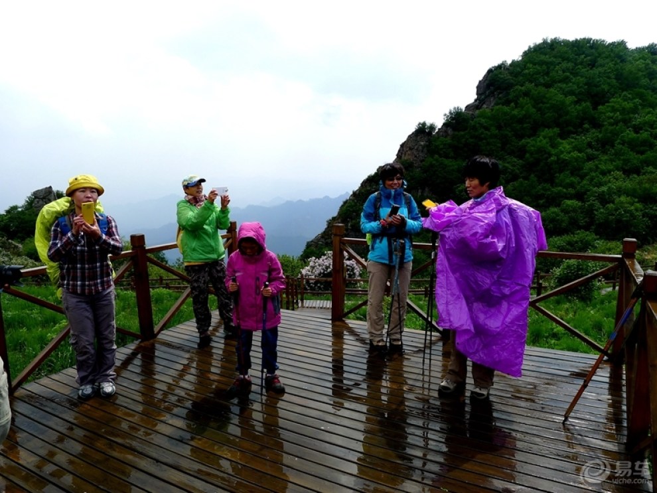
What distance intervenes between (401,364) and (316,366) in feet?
2.81

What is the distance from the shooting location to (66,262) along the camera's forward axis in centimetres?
330

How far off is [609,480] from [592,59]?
51161 millimetres

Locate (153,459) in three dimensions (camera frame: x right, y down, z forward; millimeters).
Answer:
(-1147, 1397, 2725)

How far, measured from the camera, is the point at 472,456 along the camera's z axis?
2709 millimetres

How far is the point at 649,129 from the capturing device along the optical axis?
3098 cm

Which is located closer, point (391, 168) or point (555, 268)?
point (391, 168)

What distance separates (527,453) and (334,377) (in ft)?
5.68

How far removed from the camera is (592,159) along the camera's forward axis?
30.9m

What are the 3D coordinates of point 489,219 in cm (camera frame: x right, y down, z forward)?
(117, -19, 301)

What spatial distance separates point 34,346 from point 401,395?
5774 mm

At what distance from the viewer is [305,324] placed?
5.52 metres

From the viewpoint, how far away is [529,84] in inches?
1563

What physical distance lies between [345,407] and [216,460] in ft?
3.64

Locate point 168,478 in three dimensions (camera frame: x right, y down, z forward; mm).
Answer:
(-975, 1419, 2539)

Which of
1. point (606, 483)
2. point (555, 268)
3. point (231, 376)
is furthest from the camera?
point (555, 268)

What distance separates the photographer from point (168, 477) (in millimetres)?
2551

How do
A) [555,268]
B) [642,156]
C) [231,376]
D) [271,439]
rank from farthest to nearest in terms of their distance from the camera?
[642,156] → [555,268] → [231,376] → [271,439]

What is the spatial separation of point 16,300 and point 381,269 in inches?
381

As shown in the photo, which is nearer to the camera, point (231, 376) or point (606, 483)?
point (606, 483)

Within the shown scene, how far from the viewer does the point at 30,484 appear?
2.50 m

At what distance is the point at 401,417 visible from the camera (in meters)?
3.22

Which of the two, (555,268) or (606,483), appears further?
(555,268)
